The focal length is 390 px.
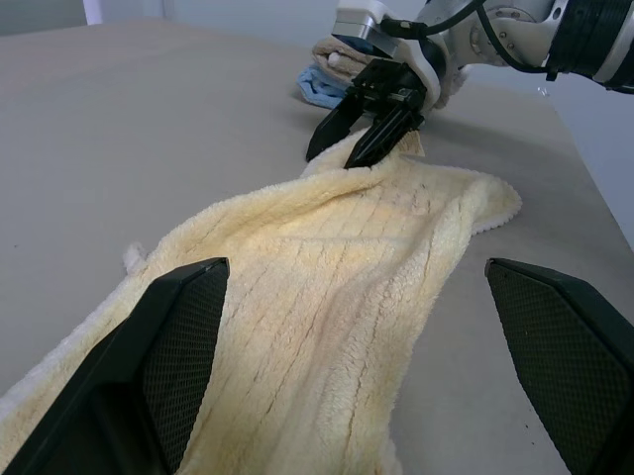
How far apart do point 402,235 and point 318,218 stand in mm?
54

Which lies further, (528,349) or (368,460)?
(368,460)

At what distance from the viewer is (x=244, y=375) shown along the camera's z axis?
0.155 meters

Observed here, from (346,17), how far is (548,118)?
0.349 m

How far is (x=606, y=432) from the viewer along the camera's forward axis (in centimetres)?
6.1

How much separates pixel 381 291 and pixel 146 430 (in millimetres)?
125

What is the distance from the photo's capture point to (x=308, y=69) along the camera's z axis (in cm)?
42.6

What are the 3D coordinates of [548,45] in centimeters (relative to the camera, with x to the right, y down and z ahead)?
(16.8, -14.3, 28.1)

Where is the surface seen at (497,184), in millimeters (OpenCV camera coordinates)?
(146, -45, 315)

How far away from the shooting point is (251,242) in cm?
22.5

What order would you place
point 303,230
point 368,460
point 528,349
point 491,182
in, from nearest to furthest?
point 528,349
point 368,460
point 303,230
point 491,182

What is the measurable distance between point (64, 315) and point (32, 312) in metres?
0.014

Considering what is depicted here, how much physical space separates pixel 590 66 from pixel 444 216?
172 millimetres

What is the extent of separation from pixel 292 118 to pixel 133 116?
0.150m

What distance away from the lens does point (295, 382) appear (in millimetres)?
155

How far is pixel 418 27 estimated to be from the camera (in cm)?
27.5

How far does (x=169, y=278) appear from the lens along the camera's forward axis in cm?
8.1

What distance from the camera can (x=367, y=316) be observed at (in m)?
0.163

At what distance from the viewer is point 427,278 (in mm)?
179

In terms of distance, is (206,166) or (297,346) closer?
(297,346)

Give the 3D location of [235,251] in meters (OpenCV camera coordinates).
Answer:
(-0.046, 0.007, 0.217)

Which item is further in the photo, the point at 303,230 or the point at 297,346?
the point at 303,230

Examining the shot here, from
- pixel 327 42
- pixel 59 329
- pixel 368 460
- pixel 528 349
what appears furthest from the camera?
pixel 327 42
